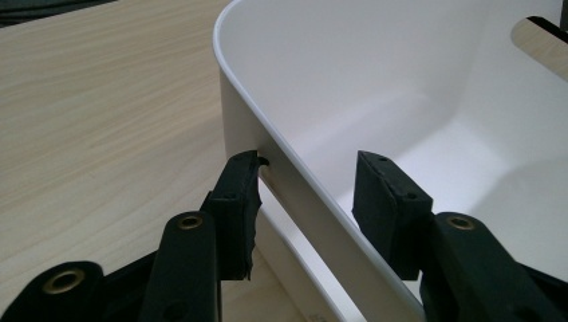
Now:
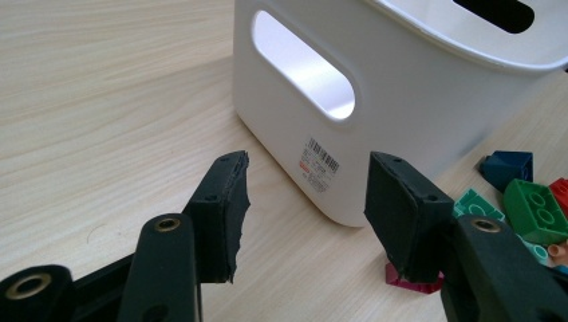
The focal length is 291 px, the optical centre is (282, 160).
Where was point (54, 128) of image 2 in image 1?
[32, 223]
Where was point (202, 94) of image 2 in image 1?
[198, 161]
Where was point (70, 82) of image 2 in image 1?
[50, 155]
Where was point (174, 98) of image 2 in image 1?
[166, 169]
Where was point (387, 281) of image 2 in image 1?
out of view
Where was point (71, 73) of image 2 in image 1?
[52, 141]
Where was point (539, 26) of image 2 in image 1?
out of view
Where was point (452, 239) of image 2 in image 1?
on the gripper
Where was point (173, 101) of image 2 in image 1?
[165, 174]
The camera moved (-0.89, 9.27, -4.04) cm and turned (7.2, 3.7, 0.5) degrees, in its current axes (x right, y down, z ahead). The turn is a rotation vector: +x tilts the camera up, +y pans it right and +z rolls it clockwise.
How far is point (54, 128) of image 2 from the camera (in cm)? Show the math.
Match in image 1: (32, 223)
Lens distortion: small
With the camera's turn undone = (32, 223) rotated by (-7.2, -3.7, -0.5) degrees = (-13, 270)
Parallax in y = 270 − 128 = 142 px
Pixels from centre = 270 − 160 = 110 px
Depth = (focal length × move down − pixels from centre × move ahead) / parallax = (291 × 9.27 − 110 × (-4.04)) / 142 = (2697.57 − (-444.4)) / 142 = 3141.97 / 142 = 22.1 cm
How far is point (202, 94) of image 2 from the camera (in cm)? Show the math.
Match in image 1: (198, 161)
Lens distortion: small
With the camera's turn undone = (198, 161) rotated by (-7.2, -3.7, -0.5) degrees = (177, 199)
Parallax in y = 199 − 94 = 105 px
Pixels from centre = 199 − 160 = 39 px
Depth = (focal length × move down − pixels from centre × move ahead) / parallax = (291 × 9.27 − 39 × (-4.04)) / 105 = (2697.57 − (-157.56)) / 105 = 2855.13 / 105 = 27.2 cm
